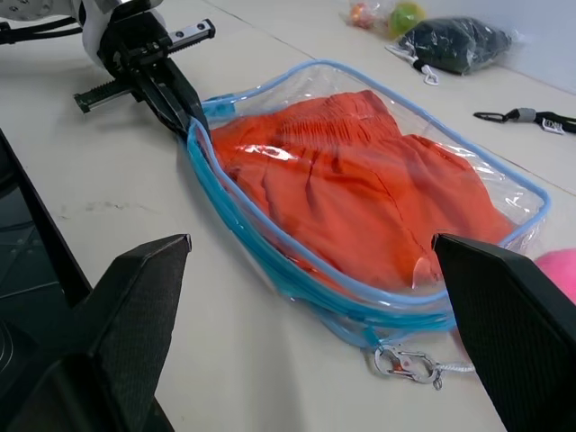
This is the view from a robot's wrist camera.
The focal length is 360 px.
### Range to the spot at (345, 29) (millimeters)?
approximately 690 millimeters

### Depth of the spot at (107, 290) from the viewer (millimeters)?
approximately 65 millimeters

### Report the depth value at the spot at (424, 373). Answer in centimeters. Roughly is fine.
approximately 19 centimeters

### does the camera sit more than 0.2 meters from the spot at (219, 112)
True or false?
true

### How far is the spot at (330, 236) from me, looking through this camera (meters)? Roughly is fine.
approximately 0.22 meters

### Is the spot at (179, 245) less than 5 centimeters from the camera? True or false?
false

